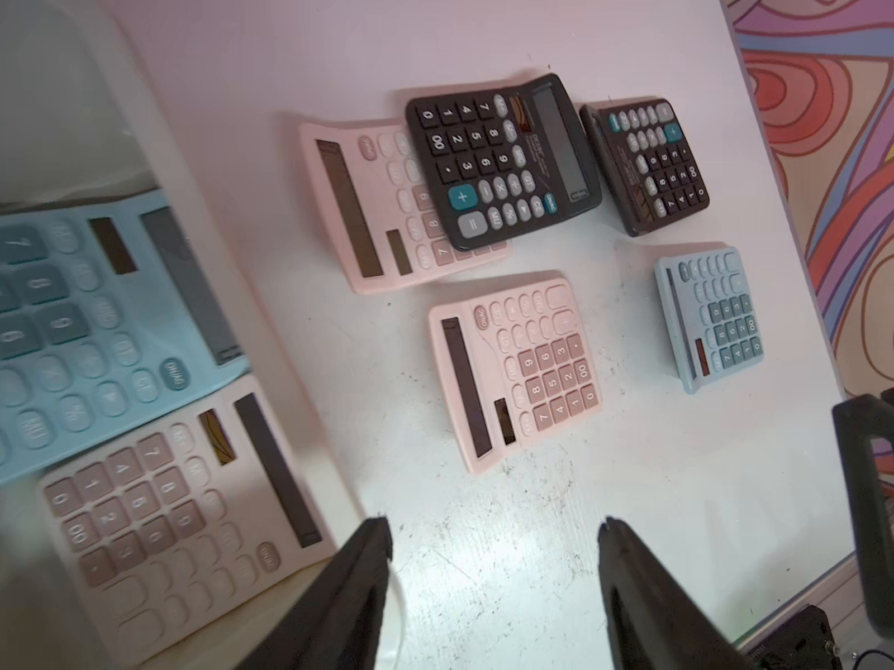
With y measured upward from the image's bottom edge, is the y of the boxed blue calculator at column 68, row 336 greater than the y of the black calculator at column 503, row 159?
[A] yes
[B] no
[B] no
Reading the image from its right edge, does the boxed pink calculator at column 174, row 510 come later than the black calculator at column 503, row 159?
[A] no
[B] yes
[B] yes
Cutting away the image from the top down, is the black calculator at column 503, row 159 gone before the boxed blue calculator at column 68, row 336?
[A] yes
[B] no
[A] yes
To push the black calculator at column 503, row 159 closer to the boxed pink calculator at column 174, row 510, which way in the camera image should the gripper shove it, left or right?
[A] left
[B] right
[A] left
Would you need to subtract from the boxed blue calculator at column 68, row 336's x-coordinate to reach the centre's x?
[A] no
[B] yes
[A] no
